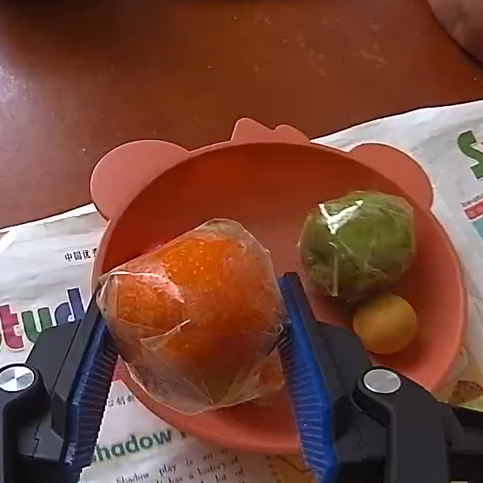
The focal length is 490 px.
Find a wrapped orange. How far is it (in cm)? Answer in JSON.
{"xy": [192, 313], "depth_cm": 9.0}
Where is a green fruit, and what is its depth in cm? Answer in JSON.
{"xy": [357, 244], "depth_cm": 18.1}
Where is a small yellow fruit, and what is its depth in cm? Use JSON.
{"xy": [385, 321], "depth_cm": 18.1}
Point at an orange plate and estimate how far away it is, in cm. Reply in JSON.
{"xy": [260, 173], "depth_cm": 22.3}
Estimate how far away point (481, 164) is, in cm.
26.5
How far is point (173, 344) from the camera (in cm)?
8.8
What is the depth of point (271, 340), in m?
0.096
